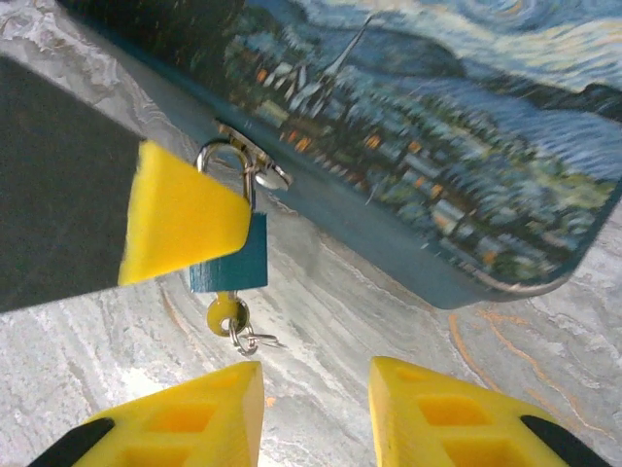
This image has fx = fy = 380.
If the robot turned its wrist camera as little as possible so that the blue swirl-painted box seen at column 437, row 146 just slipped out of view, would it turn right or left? Left
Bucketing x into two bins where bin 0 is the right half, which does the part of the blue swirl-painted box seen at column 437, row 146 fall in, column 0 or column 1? Column 0
